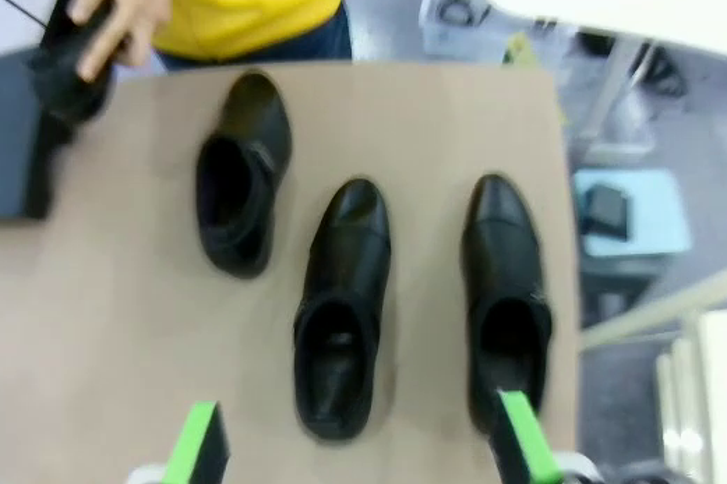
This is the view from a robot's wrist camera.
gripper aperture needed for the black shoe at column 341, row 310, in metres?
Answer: Around 0.070 m
